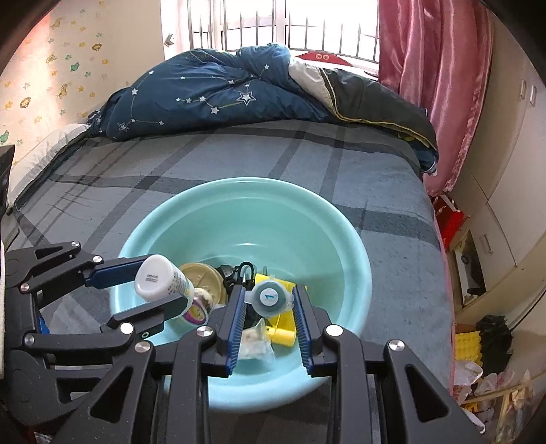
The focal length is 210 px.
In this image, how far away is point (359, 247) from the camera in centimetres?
19.7

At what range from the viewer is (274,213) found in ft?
0.946

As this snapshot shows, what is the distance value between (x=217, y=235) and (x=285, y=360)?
196 mm

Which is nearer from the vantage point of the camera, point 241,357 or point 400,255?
point 241,357

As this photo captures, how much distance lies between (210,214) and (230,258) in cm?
7.1

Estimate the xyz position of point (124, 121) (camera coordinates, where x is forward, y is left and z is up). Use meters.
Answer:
(0.546, 0.535, 0.428)

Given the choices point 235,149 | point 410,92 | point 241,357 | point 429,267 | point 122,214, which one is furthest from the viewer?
point 410,92

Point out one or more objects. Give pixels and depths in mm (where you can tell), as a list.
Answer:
- pink curtain (433, 68)
- black clip (240, 273): 272 mm
- grey plaid bed (204, 164): 478 mm
- star-patterned navy duvet (211, 92): 536 mm
- round yellow tin (201, 277): 250 mm
- crinkled clear wrapper (254, 342)

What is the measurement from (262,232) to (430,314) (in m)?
0.274

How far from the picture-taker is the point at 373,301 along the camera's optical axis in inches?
9.59

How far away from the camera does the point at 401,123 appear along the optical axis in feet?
1.576

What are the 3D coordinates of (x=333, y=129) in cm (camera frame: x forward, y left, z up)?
(58.3, -20.2, 34.3)

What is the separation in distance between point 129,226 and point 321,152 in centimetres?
48.4

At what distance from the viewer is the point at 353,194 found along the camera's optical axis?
389 millimetres

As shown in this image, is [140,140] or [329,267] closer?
[329,267]

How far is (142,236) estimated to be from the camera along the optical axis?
0.224 metres

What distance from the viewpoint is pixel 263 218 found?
0.978ft

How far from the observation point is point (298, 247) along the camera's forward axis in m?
0.283
